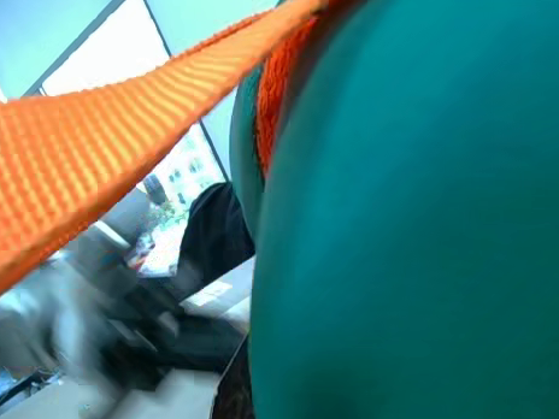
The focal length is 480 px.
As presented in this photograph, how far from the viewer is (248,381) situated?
0.07m

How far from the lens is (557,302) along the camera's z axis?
0.05 m

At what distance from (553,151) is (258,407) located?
44 mm

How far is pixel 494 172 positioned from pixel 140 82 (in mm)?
41

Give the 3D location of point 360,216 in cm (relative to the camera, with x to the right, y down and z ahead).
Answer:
(0.9, 0.1, 5.3)

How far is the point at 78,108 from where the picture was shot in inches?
2.08

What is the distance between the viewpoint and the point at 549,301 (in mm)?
47

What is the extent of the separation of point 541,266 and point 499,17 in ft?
0.11

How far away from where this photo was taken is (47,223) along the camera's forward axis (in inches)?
1.91

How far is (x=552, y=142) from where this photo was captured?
0.04m

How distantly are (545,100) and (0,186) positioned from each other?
54 mm

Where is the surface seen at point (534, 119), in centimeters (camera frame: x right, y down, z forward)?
(2.4, -0.9, 4.5)

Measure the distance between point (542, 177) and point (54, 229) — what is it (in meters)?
0.05

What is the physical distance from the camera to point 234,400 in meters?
0.07

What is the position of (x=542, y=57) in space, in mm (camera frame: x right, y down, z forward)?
(25, -15, 45)

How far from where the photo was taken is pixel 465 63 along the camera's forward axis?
59mm

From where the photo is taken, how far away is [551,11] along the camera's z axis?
4.7cm
